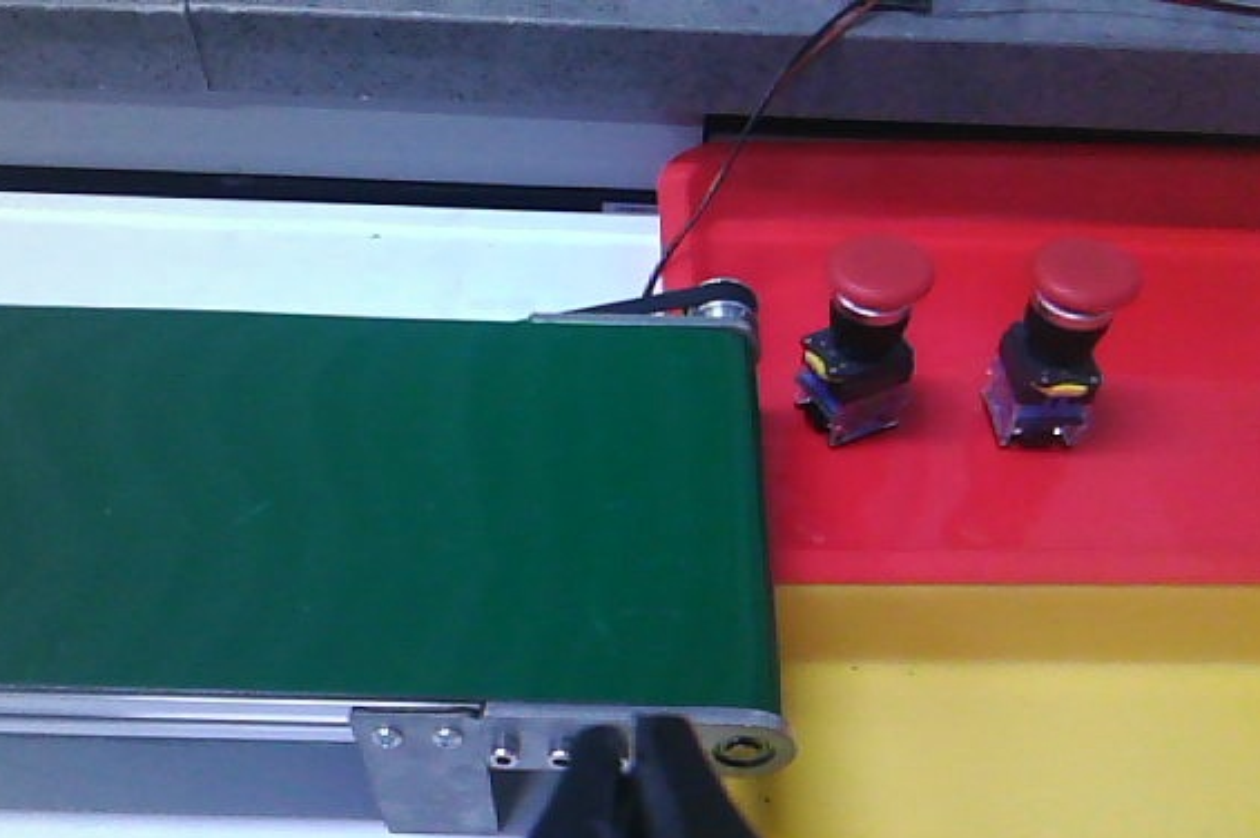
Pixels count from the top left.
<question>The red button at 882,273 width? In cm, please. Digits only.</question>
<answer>3.5</answer>
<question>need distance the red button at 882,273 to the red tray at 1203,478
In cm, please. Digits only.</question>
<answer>15.5</answer>
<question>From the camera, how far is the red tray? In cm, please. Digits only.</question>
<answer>42.3</answer>
